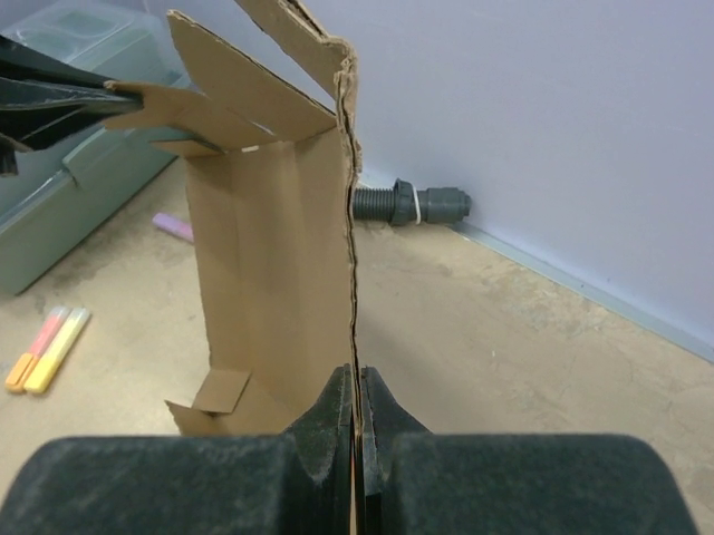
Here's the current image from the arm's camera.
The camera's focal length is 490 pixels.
How far does the camera sit from point (501,64)? Round it.
Approximately 0.55m.
Depth of point (547,21) from the viewer? Round it.
Approximately 0.49m.
How far away does point (77,387) sit from the point where this was shot? Round it.
Approximately 0.59m.
Can you tell how far point (677,348) is from the camera? Round it.
Approximately 0.58m.
